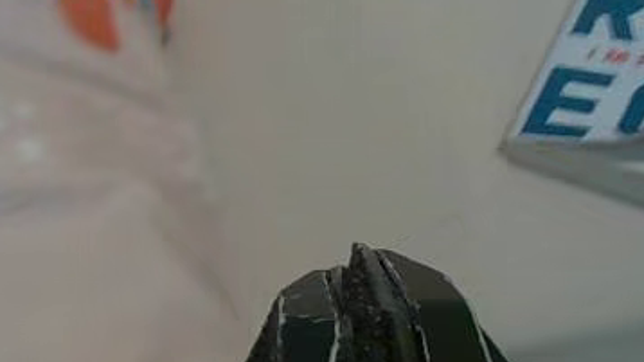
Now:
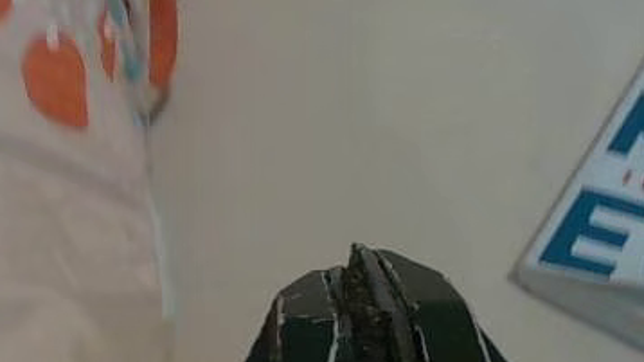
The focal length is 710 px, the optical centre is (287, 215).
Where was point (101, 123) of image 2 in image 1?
[130, 46]
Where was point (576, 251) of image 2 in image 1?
[552, 120]
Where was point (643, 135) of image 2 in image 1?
[601, 16]
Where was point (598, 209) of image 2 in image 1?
[568, 83]
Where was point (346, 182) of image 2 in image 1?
[344, 87]
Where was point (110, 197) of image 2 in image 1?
[148, 107]
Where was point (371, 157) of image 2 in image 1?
[363, 63]
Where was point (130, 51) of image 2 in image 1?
out of view
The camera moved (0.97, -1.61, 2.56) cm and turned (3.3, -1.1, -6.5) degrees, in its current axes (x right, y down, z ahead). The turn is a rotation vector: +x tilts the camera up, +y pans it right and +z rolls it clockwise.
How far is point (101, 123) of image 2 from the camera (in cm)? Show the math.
Match in image 1: (130, 46)
Lens distortion: small
With the camera's turn undone = (130, 46) rotated by (-3.3, 1.1, 6.5) degrees = (164, 74)
Parallax in x = 164 - 101 = 63 px
Pixels from centre = 164 - 287 = -123 px
Depth = (focal length * move right - pixels from centre * move ahead) / parallax = (710 * 0.97 - (-123) * 2.56) / 63 = (688.7 - (-314.88)) / 63 = 1003.58 / 63 = 15.9 cm
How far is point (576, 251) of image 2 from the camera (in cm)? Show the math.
Match in image 1: (552, 120)
Lens distortion: small
With the camera's turn undone = (552, 120) rotated by (-3.3, 1.1, 6.5) degrees = (573, 192)
Parallax in y = 192 - 251 = -59 px
Pixels from centre = 192 - 215 = -23 px
Depth = (focal length * move down - pixels from centre * move ahead) / parallax = (710 * (-1.61) - (-23) * 2.56) / (-59) = (-1143.1 - (-58.88)) / (-59) = -1084.22 / (-59) = 18.4 cm
